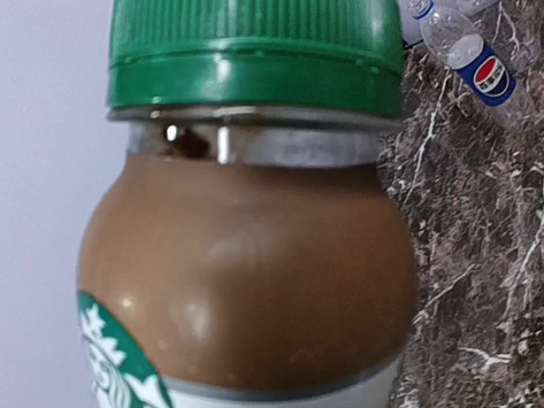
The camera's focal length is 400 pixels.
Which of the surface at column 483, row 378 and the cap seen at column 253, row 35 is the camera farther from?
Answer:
The surface at column 483, row 378
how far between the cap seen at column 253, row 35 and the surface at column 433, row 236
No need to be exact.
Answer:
0.55 meters
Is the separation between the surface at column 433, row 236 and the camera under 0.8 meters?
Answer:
Yep
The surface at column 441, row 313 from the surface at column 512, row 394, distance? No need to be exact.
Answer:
0.15 meters
